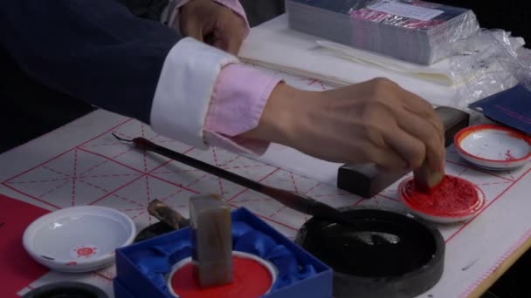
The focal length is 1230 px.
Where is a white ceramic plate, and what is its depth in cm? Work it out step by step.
Pixel: (79, 238)
Opposite edges: (24, 246), (135, 230)
Size in pixels = √((135 - 24)² + (246 - 230)²) = 112 px
True size ≈ 10.5 cm
Distance from the camera = focal length · true size / size in pixels = 1230 · 10.5 / 112 = 115.3 cm
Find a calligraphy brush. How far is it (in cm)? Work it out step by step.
Pixel: (251, 184)
Opposite edges: (113, 133), (352, 222)
Size in pixels = √((352 - 113)² + (222 - 133)²) = 255 px
True size ≈ 24.6 cm
Distance from the camera = focal length · true size / size in pixels = 1230 · 24.6 / 255 = 118.7 cm
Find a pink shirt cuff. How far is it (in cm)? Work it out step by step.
Pixel: (237, 108)
Opposite edges: (227, 148), (248, 66)
Size in pixels = √((248 - 227)² + (148 - 66)²) = 85 px
True size ≈ 7.8 cm
Distance from the camera = focal length · true size / size in pixels = 1230 · 7.8 / 85 = 112.9 cm
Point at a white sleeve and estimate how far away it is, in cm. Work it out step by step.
Pixel: (187, 91)
Opposite edges: (172, 138), (201, 42)
Size in pixels = √((201 - 172)² + (138 - 42)²) = 100 px
True size ≈ 9.4 cm
Distance from the camera = focal length · true size / size in pixels = 1230 · 9.4 / 100 = 115.6 cm
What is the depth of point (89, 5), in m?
1.206
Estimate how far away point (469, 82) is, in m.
1.456
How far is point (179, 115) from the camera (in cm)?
114.4
